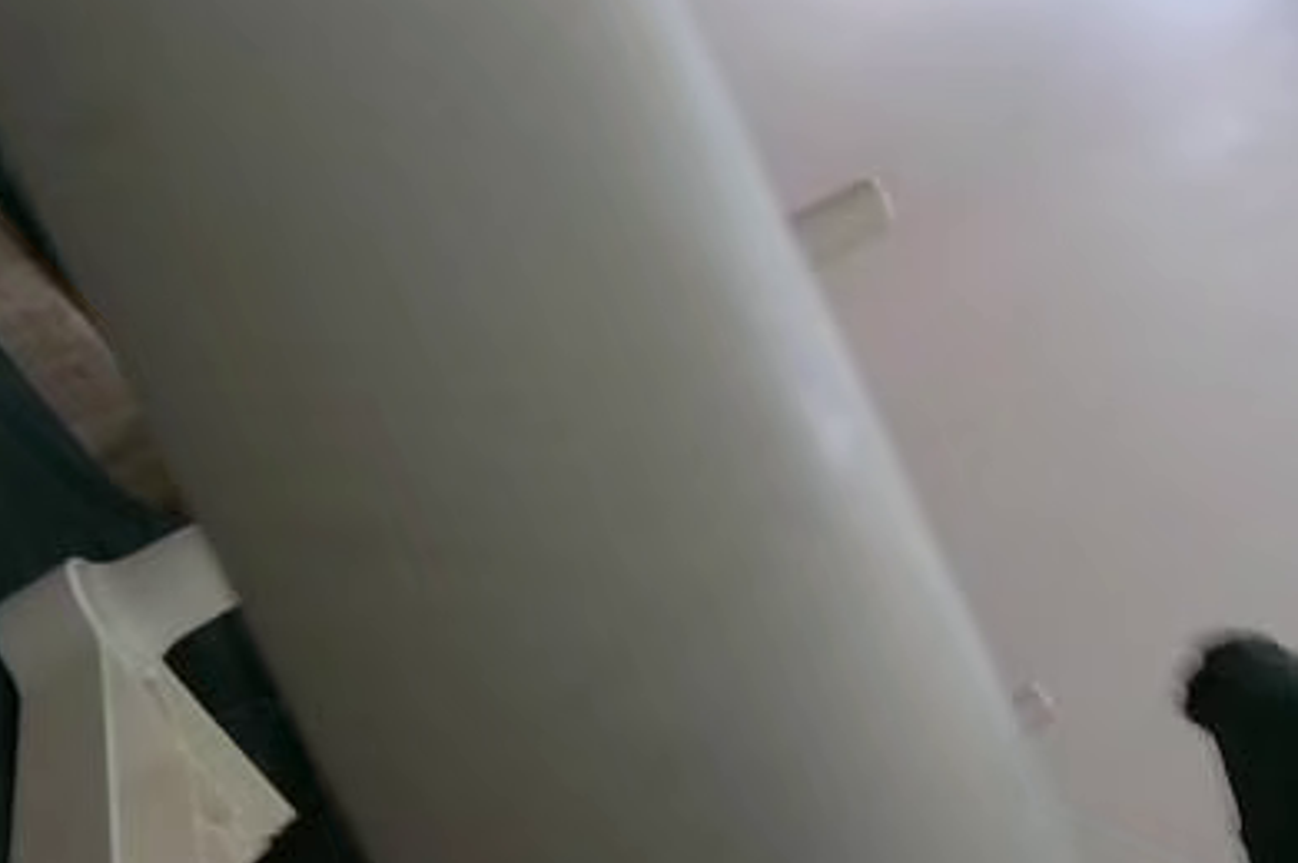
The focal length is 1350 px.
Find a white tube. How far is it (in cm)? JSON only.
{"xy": [346, 81], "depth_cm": 5.8}
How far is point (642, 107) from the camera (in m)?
0.060
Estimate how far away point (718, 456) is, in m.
0.061
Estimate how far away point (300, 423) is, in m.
0.059
